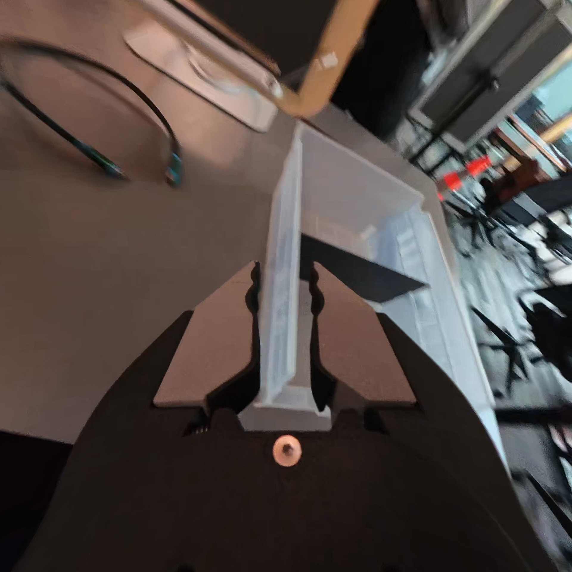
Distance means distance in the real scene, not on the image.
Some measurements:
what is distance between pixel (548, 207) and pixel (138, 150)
Estimated: 305.4 centimeters.

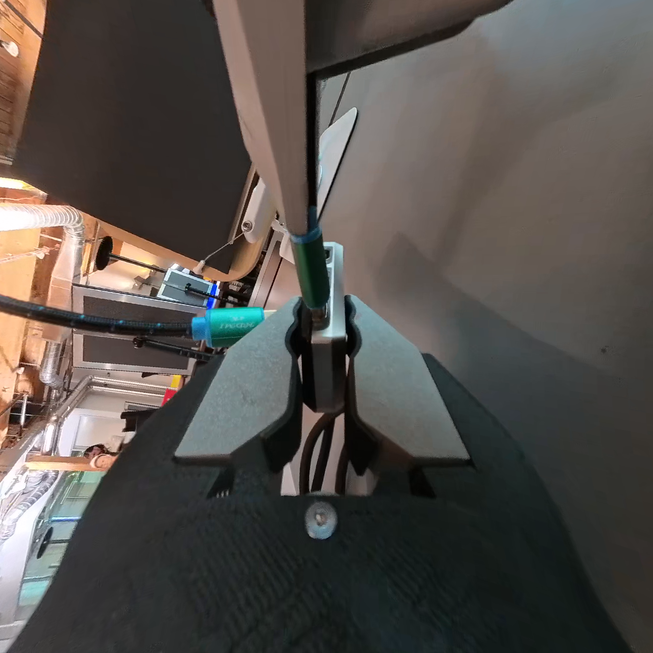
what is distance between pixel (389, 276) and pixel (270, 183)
Estimated: 15.3 centimeters.

